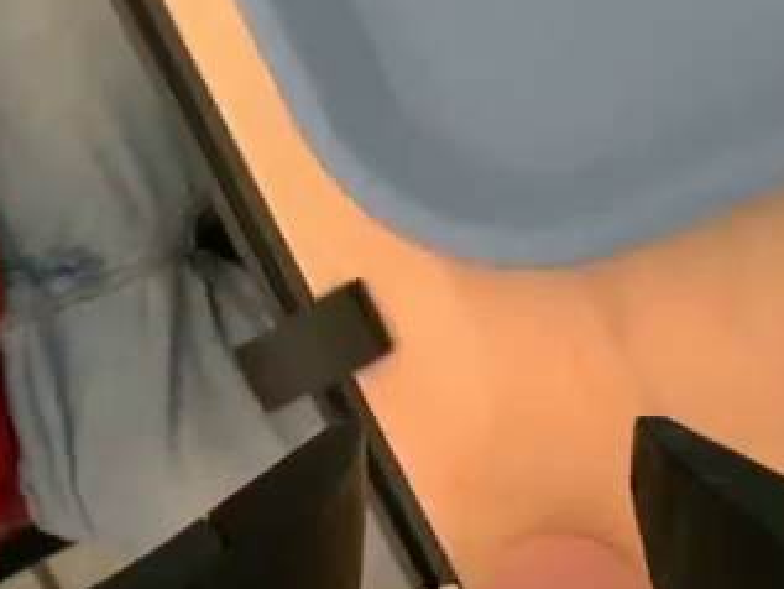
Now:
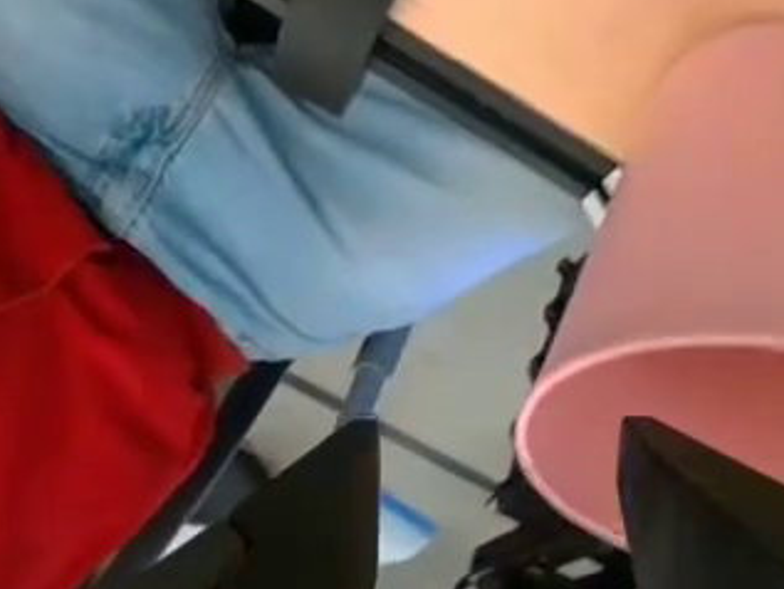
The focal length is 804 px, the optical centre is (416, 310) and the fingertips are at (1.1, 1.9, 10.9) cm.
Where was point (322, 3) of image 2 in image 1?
[306, 329]
